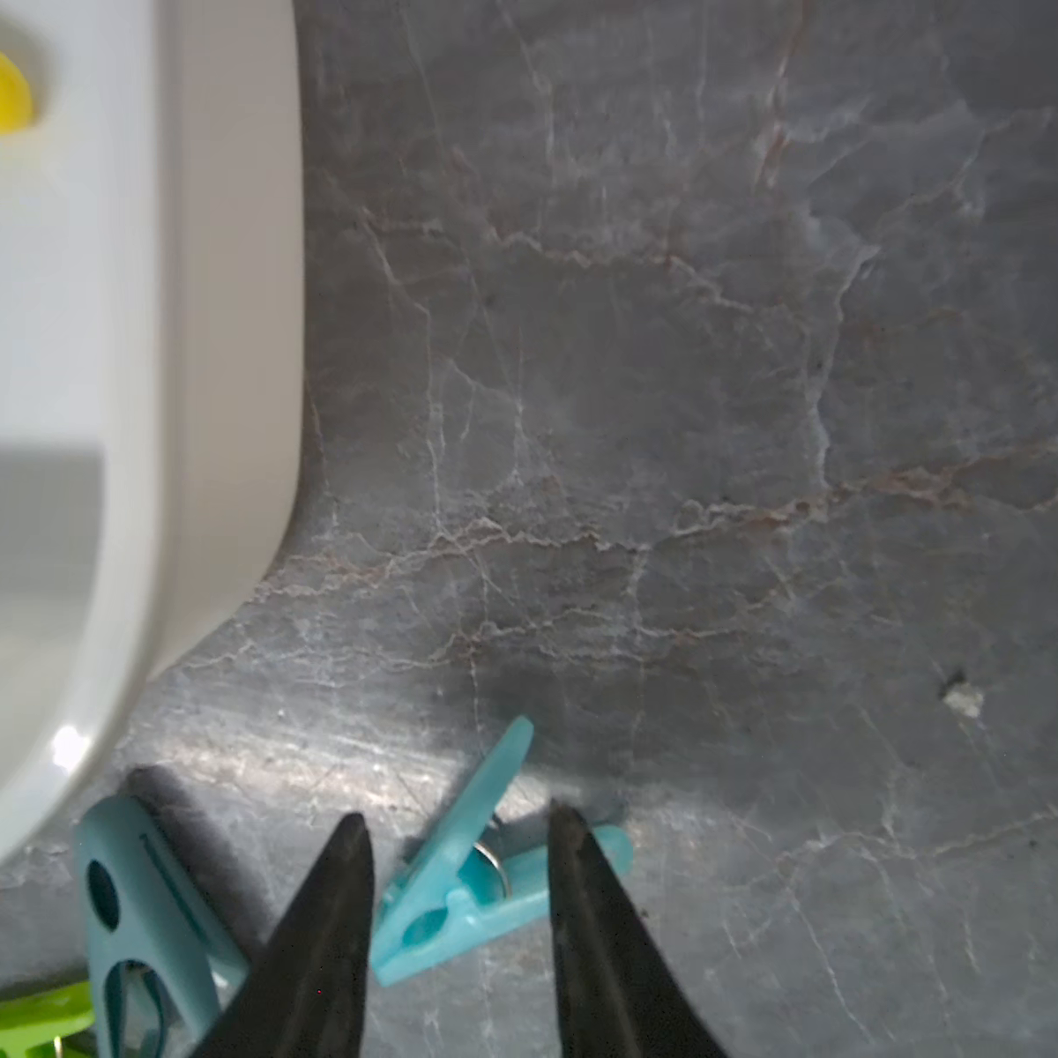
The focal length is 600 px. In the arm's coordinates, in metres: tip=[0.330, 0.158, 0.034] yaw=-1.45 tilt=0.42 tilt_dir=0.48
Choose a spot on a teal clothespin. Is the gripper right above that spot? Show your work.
Teal clothespin: at (469, 880)
Spot straight below the gripper: (470, 772)
Offset right in the picture ≈ 0.001 m
Offset up in the picture ≈ -0.017 m
Picture right, in the arm's axes = (cos(yaw), sin(yaw)) = (cos(-1.45), sin(-1.45)) = (0.121, -0.993)
Picture up, in the arm's axes = (-sin(yaw), cos(yaw)) = (0.993, 0.121)
Move = offset right * picture right + offset up * picture up = 0.001 * (0.121, -0.993) + (-0.017) * (0.993, 0.121) = (-0.017, -0.003) m
Target = tip + move = (0.330, 0.158) + (-0.017, -0.003) = (0.313, 0.155) m
Length of the move = sqrt((-0.017)^2 + (-0.003)^2) = 0.017 m
Lined up (within 0.02 m)? 0.017 < 0.02, so yes
